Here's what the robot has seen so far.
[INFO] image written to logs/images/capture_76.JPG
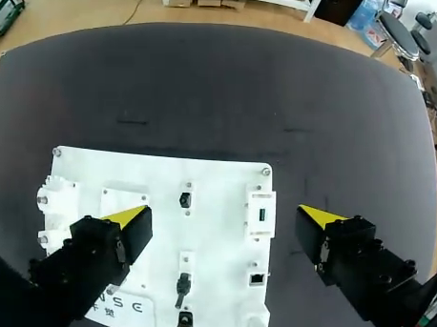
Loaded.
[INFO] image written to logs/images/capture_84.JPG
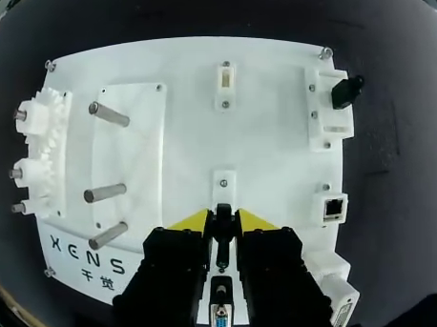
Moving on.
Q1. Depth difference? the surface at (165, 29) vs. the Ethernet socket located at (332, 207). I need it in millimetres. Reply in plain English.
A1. The surface at (165, 29) sits deeper in the scene than the Ethernet socket located at (332, 207), by 27 mm.

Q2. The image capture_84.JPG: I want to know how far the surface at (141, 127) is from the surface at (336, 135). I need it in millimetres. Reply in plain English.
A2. Measured point to point, the surface at (141, 127) and the surface at (336, 135) are 140 mm apart.

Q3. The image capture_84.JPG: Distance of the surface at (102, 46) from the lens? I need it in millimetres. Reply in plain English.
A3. Along the camera's viewing axis, the surface at (102, 46) is 153 mm out.

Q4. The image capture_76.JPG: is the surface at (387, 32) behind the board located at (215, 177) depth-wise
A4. yes

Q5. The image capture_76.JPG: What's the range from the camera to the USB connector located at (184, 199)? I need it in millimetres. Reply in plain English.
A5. The camera sees the USB connector located at (184, 199) at a depth of 205 mm.

